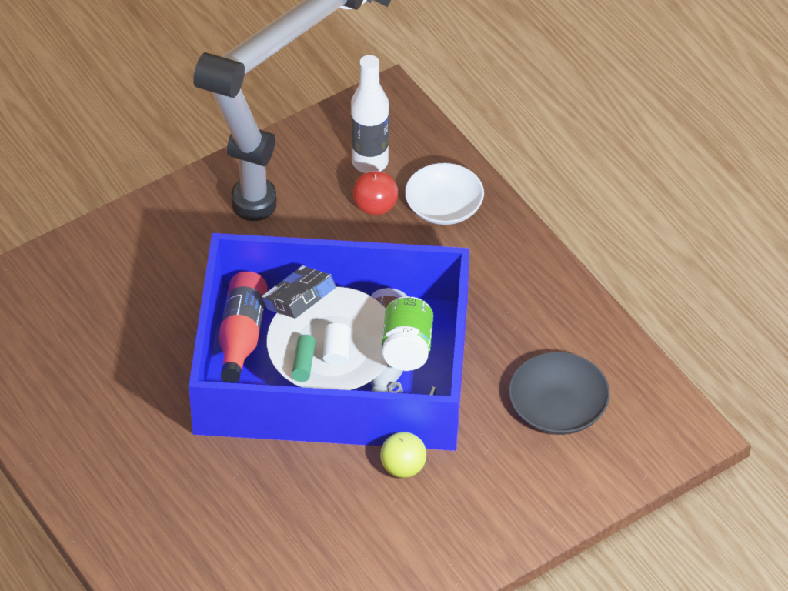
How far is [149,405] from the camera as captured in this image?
4.26 metres

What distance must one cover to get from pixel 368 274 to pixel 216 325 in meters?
0.25

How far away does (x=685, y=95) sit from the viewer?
18.629 feet

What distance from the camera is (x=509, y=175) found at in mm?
5539

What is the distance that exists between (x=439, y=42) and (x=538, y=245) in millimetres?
1381

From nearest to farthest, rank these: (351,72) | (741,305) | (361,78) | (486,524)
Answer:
(486,524) → (361,78) → (741,305) → (351,72)

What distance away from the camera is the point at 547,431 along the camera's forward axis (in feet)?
13.74

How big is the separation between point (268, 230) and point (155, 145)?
45.24 inches

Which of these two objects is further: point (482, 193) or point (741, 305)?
point (741, 305)

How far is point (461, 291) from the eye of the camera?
167.52 inches

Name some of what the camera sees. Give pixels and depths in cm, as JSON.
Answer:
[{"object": "box", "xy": [298, 292], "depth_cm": 425.1}, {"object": "cylinder", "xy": [303, 358], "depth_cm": 420.5}]

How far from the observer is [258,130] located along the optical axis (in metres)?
4.36

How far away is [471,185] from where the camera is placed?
4528 millimetres

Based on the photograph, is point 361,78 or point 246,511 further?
point 361,78

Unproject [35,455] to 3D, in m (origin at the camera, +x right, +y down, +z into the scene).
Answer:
(-0.540, 0.241, 4.206)

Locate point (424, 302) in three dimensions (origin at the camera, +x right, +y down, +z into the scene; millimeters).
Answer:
(46, 10, 4215)

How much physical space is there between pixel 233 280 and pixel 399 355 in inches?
13.13

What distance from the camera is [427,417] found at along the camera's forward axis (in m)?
4.15
